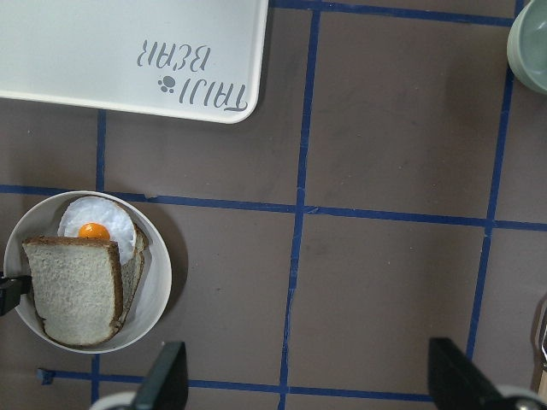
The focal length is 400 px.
Q: In the robot's view, is the bread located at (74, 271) wider than 260 millimeters?
[a] No
[b] Yes
A: [a] No
Q: To be horizontally centred in the wrist-camera photo, does the bread need to move right or left?
[a] left
[b] right
A: [b] right
Q: Should the egg go left or right if it is to be horizontally centred in this photo?
[a] right
[b] left
A: [a] right
